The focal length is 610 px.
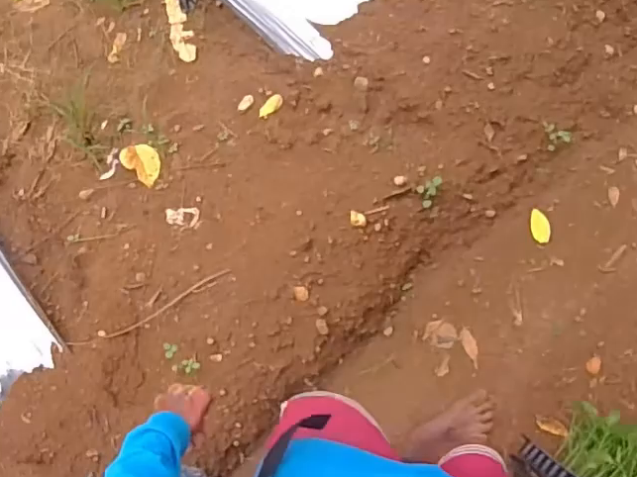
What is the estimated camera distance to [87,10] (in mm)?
1563

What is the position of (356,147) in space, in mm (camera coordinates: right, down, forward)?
(81, -195, 1291)

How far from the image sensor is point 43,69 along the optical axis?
5.140ft

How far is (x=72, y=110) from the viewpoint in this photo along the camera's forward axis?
1.470 meters

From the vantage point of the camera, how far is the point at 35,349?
123.0cm

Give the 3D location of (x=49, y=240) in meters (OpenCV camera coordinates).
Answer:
(-0.664, -0.002, 1.408)

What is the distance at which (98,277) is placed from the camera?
1350 mm

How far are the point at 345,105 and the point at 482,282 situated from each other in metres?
0.499

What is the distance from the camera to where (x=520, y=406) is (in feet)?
4.205

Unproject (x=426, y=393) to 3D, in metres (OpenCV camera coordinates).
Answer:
(0.248, 0.351, 1.347)

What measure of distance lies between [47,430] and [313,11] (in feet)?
3.600

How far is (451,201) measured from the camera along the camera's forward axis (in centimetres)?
130.7

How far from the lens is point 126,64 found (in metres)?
1.541

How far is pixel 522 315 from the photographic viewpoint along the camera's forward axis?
4.343ft
